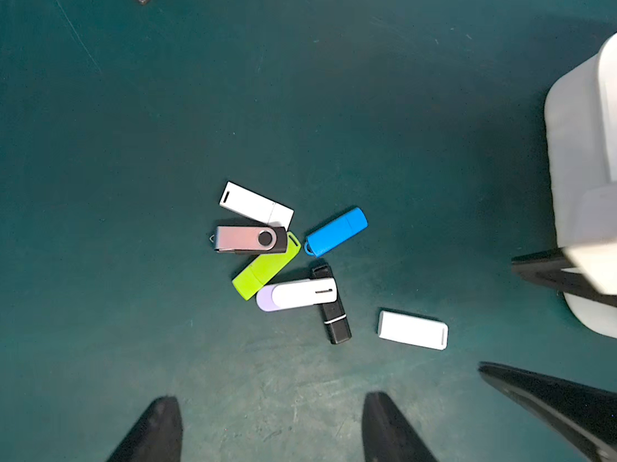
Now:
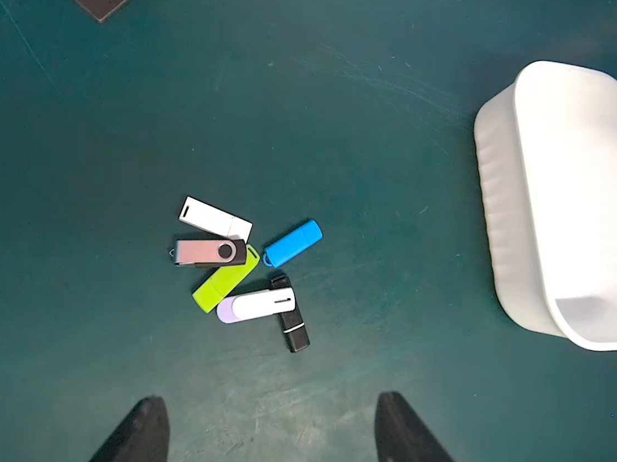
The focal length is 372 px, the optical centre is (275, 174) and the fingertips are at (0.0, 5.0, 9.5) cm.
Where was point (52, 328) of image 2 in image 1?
[98, 308]
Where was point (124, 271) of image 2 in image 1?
[166, 255]
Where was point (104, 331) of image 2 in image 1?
[147, 313]
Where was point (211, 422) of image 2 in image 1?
[249, 408]
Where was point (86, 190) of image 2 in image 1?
[129, 174]
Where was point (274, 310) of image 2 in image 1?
[315, 300]
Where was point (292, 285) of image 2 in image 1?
[334, 275]
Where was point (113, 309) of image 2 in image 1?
[155, 292]
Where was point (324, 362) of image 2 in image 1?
[367, 355]
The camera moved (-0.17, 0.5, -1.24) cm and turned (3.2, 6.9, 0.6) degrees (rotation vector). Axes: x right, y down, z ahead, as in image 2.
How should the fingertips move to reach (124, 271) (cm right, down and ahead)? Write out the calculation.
Match in image 1: (166, 255)
Lens distortion: small
Corrected for the turn = (166, 255) rotated by (-3.2, -6.9, -0.6) degrees = (114, 283)
Parallax in y = 283 - 271 = 12 px
Pixels from centre = 283 - 174 = 109 px
Depth = (focal length * move down - pixels from centre * move ahead) / parallax = (372 * 0.5 - 109 * (-1.24)) / 12 = (186 - (-135.16)) / 12 = 321.16 / 12 = 26.8 cm
Right of the camera ~ -10.9 cm
Down from the camera ~ 6.5 cm
From the fingertips = (right, down, depth) - fingertips = (-10.9, 6.5, 26.8) - (0.0, 5.0, 9.5) = (-10.9, 1.5, 17.3) cm
Between the fingers? no
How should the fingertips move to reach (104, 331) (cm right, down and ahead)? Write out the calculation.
Match in image 1: (147, 313)
Lens distortion: small, but non-square pixels can throw off triangulation
Depth by eye ~ 26.0 cm
Right of the camera ~ -11.9 cm
Down from the camera ~ 10.2 cm
From the fingertips = (right, down, depth) - fingertips = (-11.9, 10.2, 26.0) - (0.0, 5.0, 9.5) = (-11.9, 5.2, 16.5) cm
Between the fingers? no
